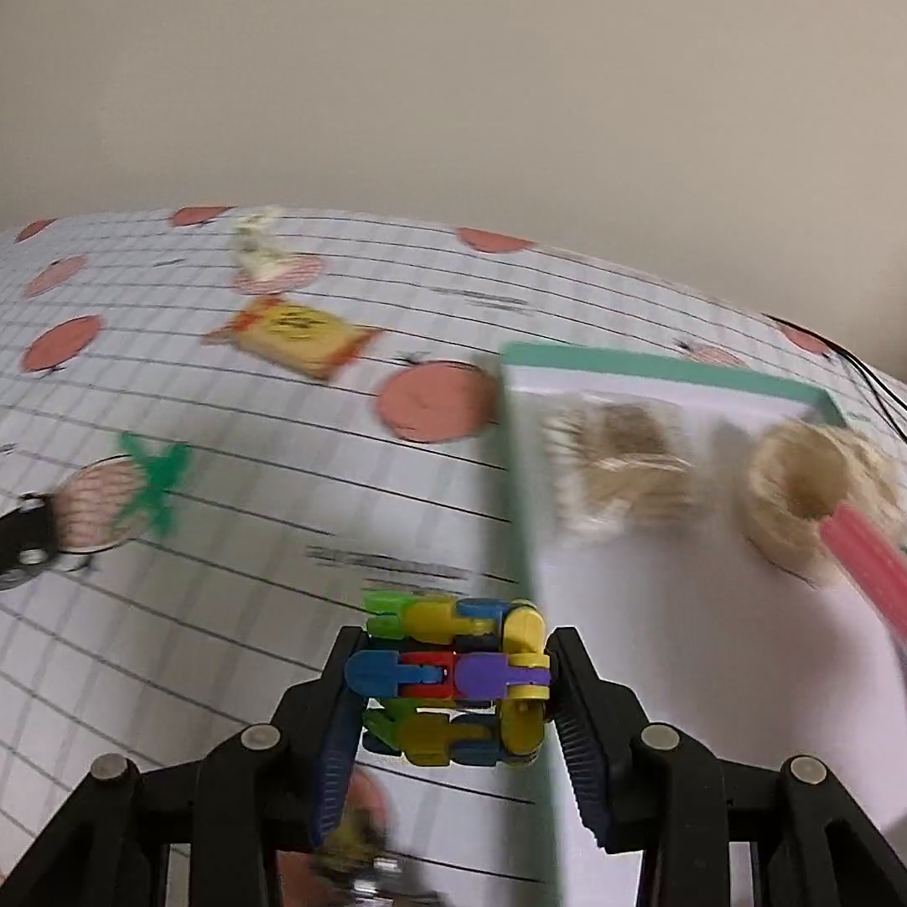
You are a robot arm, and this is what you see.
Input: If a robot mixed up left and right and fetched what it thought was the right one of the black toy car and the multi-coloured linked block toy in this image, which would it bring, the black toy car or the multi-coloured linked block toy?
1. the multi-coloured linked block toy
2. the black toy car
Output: 2
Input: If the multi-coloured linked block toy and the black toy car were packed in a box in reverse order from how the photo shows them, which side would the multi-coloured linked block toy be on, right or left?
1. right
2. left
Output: 2
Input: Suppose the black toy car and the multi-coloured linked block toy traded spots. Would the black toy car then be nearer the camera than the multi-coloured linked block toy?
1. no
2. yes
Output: 2
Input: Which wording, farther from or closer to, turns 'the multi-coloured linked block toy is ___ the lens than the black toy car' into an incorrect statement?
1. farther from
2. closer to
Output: 1
